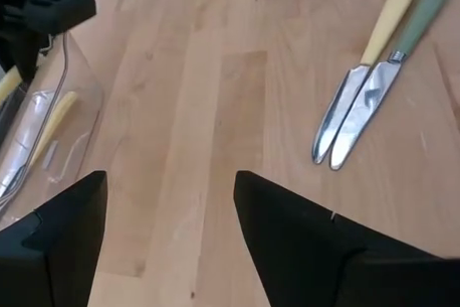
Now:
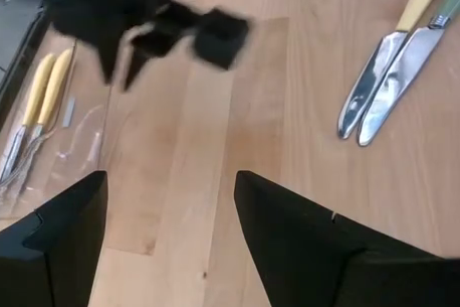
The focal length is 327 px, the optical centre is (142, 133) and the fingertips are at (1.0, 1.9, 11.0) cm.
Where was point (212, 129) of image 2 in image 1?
[197, 154]
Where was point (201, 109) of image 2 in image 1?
[187, 135]
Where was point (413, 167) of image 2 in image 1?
[379, 189]
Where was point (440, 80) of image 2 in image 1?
[400, 108]
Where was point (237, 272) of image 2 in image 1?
[223, 292]
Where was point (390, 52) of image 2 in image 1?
[355, 84]
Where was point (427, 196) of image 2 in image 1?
[392, 216]
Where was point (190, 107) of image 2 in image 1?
[177, 132]
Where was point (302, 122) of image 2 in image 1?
[280, 148]
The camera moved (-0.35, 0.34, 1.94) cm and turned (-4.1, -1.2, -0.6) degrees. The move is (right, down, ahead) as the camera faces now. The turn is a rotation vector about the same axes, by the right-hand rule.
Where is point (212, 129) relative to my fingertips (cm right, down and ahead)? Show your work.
In image 1: (197, 154)
Lens distortion: small
Corrected for the turn = (197, 154) rotated by (4.1, 1.2, 0.6) degrees = (204, 131)
Parallax in x = 204 - 212 = -8 px, too small to triangulate
Depth ≈ 30.6 cm
Right of the camera = (x - centre x) × depth / focal length = (212 - 142) × 30.6 / 327 = 6.6 cm
Down from the camera = (y - centre y) × depth / focal length = (129 - 133) × 30.6 / 327 = -0.4 cm
Offset = (right, down, depth) - fingertips = (6.6, -0.4, 30.6) - (1.0, 1.9, 11.0) = (5.6, -2.3, 19.6) cm
Between the fingers? no
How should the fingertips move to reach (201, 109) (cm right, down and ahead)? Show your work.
In image 1: (187, 135)
Lens distortion: small
Corrected for the turn = (187, 135) rotated by (4.1, 1.2, 0.6) degrees = (194, 112)
Parallax in x = 194 - 201 = -7 px, too small to triangulate
Depth ≈ 32.2 cm
Right of the camera = (x - centre x) × depth / focal length = (201 - 142) × 32.2 / 327 = 5.8 cm
Down from the camera = (y - centre y) × depth / focal length = (109 - 133) × 32.2 / 327 = -2.4 cm
Offset = (right, down, depth) - fingertips = (5.8, -2.4, 32.2) - (1.0, 1.9, 11.0) = (4.8, -4.3, 21.2) cm
Between the fingers? no
